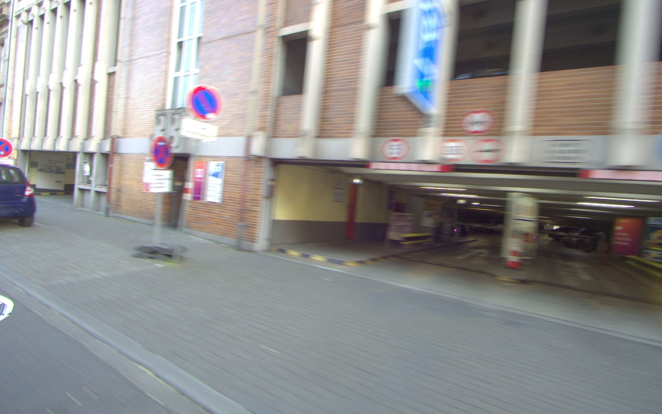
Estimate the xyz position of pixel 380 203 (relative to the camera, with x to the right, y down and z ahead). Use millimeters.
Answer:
(2026, -504, 14275)

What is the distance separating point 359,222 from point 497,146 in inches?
303

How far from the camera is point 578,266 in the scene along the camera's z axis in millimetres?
12318

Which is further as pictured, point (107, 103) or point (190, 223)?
point (107, 103)

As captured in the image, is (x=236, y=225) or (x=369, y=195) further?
(x=369, y=195)

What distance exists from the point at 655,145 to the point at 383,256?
567 cm

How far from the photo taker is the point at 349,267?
730 cm

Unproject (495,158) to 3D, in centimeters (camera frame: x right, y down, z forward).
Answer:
(256, -87, 536)

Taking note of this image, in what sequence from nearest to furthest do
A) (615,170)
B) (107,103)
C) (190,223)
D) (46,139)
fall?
(615,170) < (190,223) < (107,103) < (46,139)

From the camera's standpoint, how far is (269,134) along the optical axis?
26.0 feet

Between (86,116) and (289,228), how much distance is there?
970 cm

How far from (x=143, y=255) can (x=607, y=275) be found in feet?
42.5

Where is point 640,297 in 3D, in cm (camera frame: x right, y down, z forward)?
(670, 169, 739)

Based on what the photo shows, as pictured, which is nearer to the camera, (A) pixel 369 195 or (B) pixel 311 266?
(B) pixel 311 266

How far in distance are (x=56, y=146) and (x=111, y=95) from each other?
441 cm

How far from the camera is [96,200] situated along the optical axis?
482 inches

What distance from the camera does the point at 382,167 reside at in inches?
250

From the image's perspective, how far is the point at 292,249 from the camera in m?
8.46

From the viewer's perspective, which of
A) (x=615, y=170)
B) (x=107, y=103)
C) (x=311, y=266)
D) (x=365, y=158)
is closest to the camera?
(x=615, y=170)

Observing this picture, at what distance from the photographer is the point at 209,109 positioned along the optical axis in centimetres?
618

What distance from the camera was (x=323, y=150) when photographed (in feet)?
23.4

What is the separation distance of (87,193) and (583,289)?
15798 mm

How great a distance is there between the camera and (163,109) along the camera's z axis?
33.0 feet
